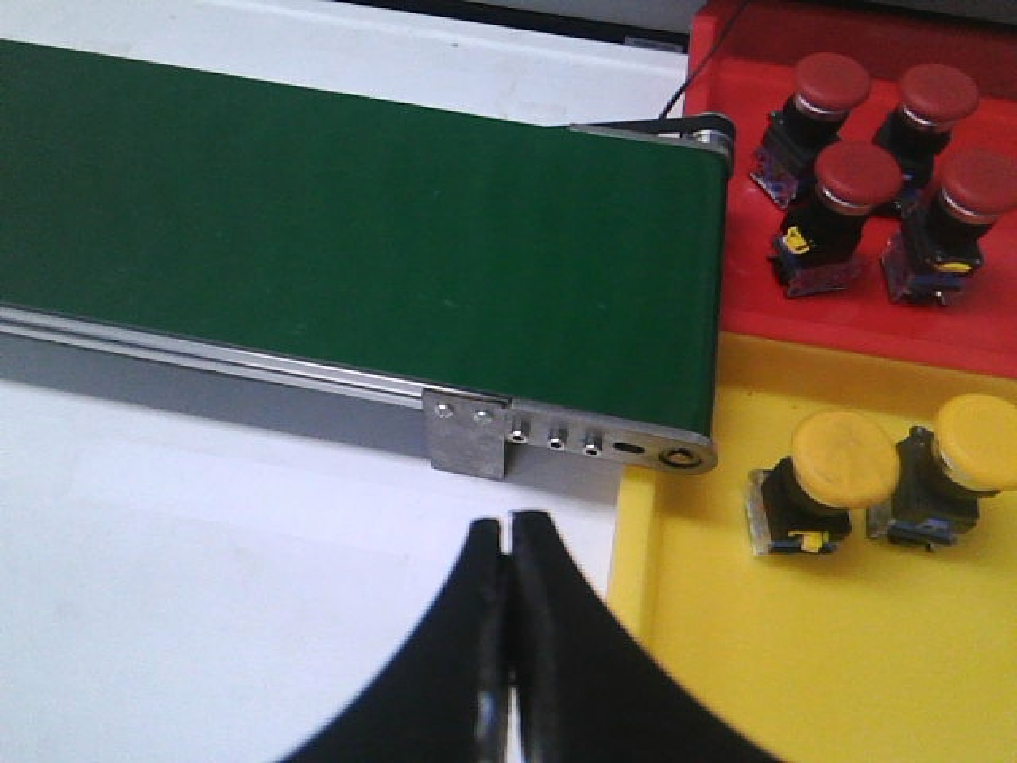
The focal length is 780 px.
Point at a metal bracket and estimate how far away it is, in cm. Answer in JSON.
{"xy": [464, 425], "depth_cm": 31.4}
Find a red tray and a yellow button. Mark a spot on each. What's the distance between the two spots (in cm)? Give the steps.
Red tray: at (970, 334), depth: about 39.9 cm
Yellow button: at (846, 460), depth: about 27.7 cm
Difference in the image plane: about 12.5 cm
Depth difference = 39.9 - 27.7 = 12.2 cm
Total distance = sqrt(difference in the image plane^2 + depth difference^2) = sqrt(12.5^2 + 12.2^2) = 17.5 cm
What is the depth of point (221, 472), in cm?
35.3
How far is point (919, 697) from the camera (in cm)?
30.8
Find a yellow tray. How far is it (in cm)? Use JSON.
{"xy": [870, 650], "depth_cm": 31.7}
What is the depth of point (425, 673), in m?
0.074
